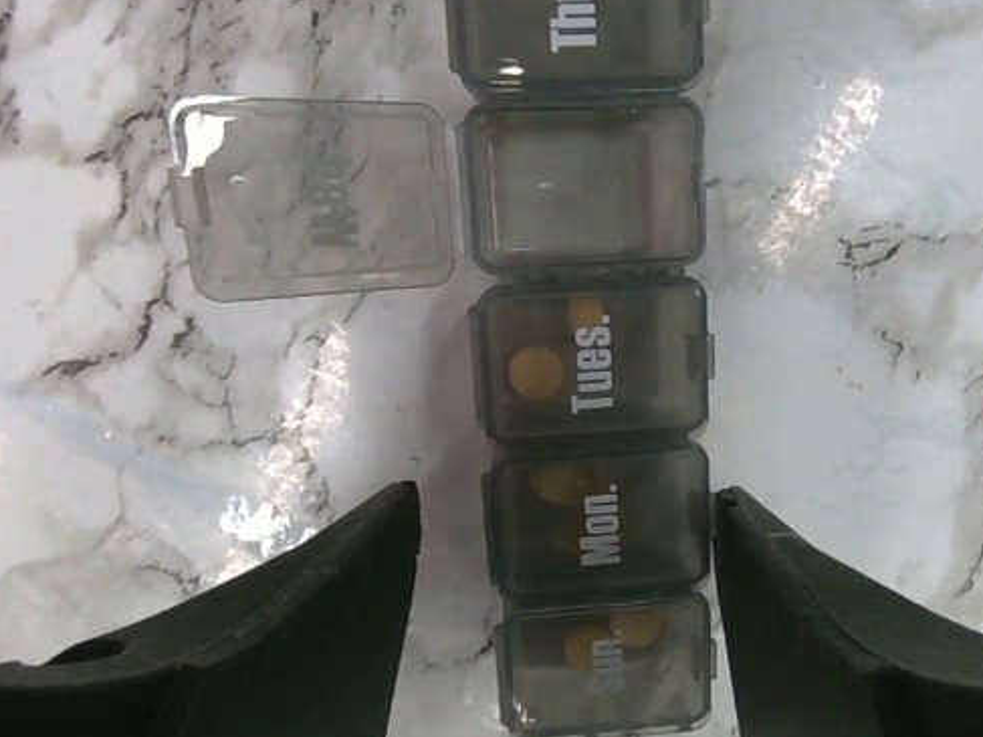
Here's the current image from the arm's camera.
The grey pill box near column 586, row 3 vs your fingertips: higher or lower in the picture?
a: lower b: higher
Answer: b
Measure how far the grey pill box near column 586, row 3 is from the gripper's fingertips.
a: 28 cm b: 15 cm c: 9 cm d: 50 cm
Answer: c
